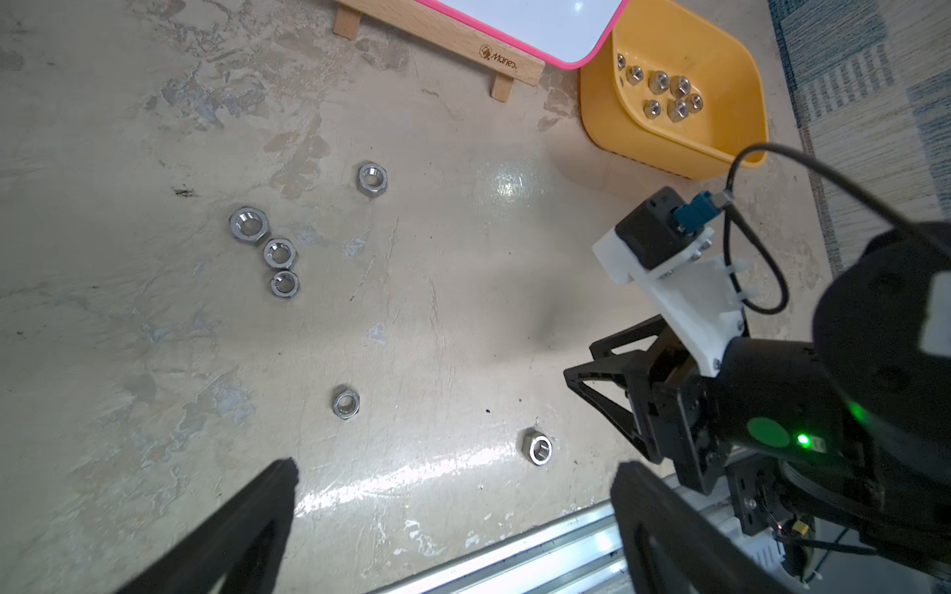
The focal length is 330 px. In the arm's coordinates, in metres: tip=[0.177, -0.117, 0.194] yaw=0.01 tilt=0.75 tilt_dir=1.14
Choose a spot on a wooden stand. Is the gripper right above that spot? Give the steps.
Wooden stand: at (462, 35)
Going straight down, the gripper lands at: (373, 402)
Error right in the picture: about 0.049 m
Error up in the picture: about 0.275 m
Picture right, in the arm's axes = (cos(yaw), sin(yaw)) = (cos(0.01), sin(0.01)) = (1.000, 0.010)
Picture up, in the arm's axes = (-sin(yaw), cos(yaw)) = (-0.010, 1.000)
Move = error right * picture right + error up * picture up = 0.049 * (1.000, 0.010) + 0.275 * (-0.010, 1.000) = (0.046, 0.275) m
Target = tip + move = (0.177, -0.117) + (0.046, 0.275) = (0.223, 0.158) m
Distance to move = sqrt(0.046^2 + 0.275^2) = 0.279 m
Lined up (within 0.02 m)? 0.279 >= 0.02, so no
